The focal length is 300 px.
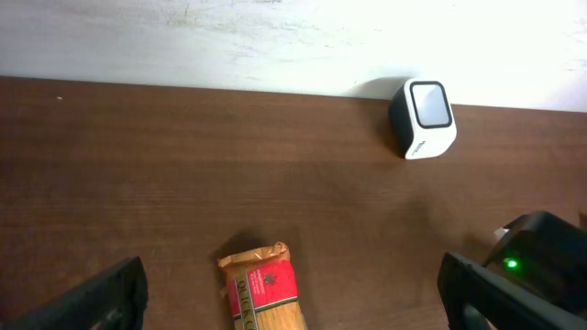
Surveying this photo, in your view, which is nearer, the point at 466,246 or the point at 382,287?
the point at 382,287

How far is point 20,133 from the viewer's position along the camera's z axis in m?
0.42

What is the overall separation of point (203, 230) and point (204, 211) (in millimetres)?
28

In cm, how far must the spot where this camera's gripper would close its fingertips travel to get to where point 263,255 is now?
28.1

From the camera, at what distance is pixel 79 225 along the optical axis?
14.71 inches

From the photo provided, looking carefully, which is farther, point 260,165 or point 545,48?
point 545,48

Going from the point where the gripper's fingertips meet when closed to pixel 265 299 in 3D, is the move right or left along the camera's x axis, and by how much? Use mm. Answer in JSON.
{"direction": "left", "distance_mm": 32}

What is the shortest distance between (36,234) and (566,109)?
105.6cm

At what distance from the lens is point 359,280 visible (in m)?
0.41

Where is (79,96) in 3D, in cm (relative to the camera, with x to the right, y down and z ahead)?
(-34.2, -11.0, 46.7)

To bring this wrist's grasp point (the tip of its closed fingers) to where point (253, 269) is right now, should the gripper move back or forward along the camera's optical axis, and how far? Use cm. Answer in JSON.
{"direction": "forward", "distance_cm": 25.9}

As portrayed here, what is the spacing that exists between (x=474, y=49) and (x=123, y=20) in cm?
56.4

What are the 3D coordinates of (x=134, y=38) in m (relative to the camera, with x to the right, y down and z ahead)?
(-0.237, -0.189, 0.435)

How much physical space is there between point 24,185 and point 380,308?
0.50 meters

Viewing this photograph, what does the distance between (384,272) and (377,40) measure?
36.1cm

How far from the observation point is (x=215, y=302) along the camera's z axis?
1.185 feet

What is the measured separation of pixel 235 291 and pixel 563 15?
0.65 meters

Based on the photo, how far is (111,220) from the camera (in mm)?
385

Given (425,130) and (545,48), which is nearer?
(425,130)

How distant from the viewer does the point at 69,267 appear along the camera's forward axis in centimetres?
34.8

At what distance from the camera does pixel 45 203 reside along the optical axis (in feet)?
1.24

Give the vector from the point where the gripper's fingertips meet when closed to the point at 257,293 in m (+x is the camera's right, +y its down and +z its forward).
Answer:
(-0.042, 0.113, 0.245)

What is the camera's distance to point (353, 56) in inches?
19.92

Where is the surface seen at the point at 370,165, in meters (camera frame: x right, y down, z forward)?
(0.130, -0.001, 0.514)

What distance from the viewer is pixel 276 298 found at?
1.114ft

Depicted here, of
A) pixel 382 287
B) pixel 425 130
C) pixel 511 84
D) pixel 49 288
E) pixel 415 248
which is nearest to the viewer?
pixel 49 288

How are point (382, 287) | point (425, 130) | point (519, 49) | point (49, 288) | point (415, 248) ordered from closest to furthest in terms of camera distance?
point (49, 288) < point (382, 287) < point (415, 248) < point (425, 130) < point (519, 49)
